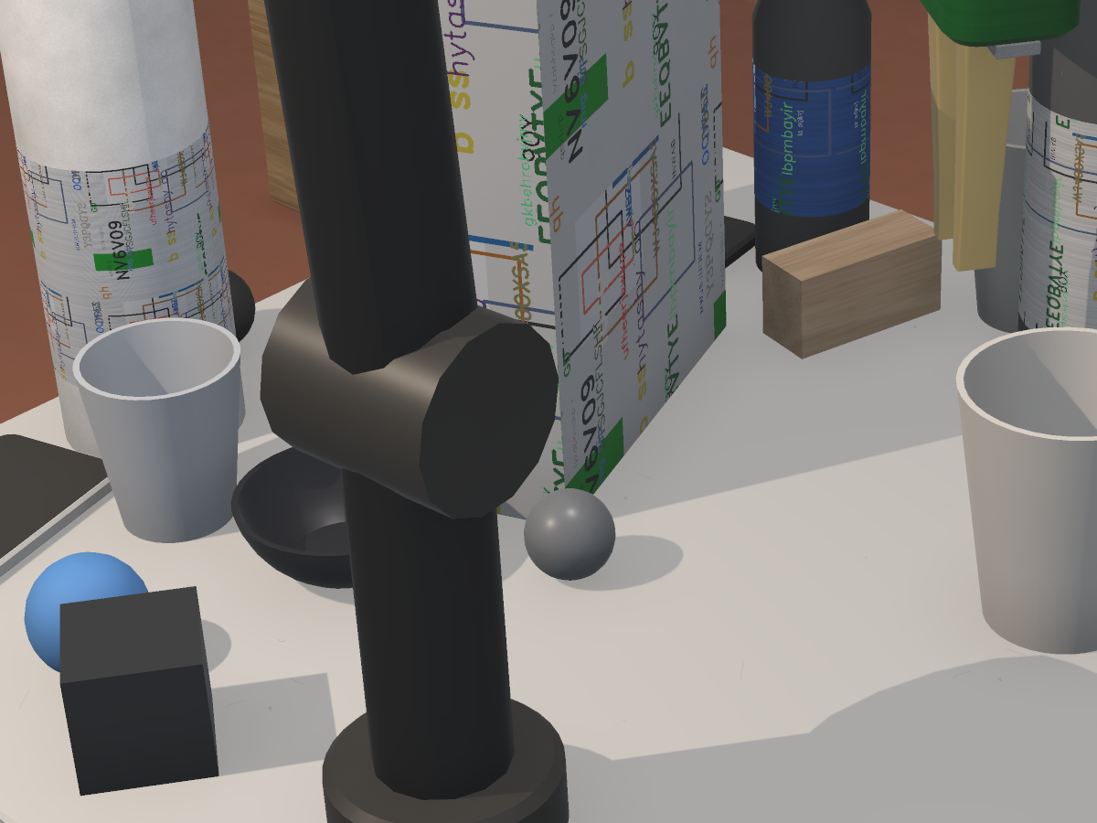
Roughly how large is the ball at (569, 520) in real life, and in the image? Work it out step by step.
Real size: about 3.9 cm
Endpoints: (569, 488), (569, 580)
Apparent size = 580 - 488 = 92 px
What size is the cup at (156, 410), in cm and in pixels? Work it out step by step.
Real size: about 10.2 cm
Endpoints: (156, 319), (156, 541)
Apparent size = 541 - 319 = 222 px
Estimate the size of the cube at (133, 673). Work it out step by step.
Real size: about 7.7 cm
Endpoints: (122, 595), (149, 785)
Apparent size = sqrt((149 - 122)^2 + (785 - 595)^2) = 192 px
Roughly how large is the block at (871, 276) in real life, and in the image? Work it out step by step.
Real size: about 9.5 cm
Endpoints: (763, 313), (940, 254)
Apparent size = sqrt((940 - 763)^2 + (313 - 254)^2) = 187 px
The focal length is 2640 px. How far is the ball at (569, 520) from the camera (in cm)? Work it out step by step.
Distance = focal length * real size / apparent size = 2640 * 3.9 / 92 = 111.9 cm
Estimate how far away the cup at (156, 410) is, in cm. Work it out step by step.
Distance = focal length * real size / apparent size = 2640 * 10.2 / 222 = 121.3 cm
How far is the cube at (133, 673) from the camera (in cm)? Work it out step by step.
Distance = focal length * real size / apparent size = 2640 * 7.7 / 192 = 105.9 cm
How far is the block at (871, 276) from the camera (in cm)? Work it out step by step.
Distance = focal length * real size / apparent size = 2640 * 9.5 / 187 = 134.1 cm
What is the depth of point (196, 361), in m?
1.210
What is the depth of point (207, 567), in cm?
117.6
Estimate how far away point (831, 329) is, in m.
1.311
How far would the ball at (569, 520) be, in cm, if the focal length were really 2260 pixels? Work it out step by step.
Distance = focal length * real size / apparent size = 2260 * 3.9 / 92 = 95.8 cm
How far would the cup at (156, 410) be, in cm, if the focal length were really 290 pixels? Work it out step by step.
Distance = focal length * real size / apparent size = 290 * 10.2 / 222 = 13.3 cm
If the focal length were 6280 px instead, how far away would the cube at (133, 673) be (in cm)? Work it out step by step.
Distance = focal length * real size / apparent size = 6280 * 7.7 / 192 = 251.9 cm
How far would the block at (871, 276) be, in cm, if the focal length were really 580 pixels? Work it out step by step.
Distance = focal length * real size / apparent size = 580 * 9.5 / 187 = 29.5 cm
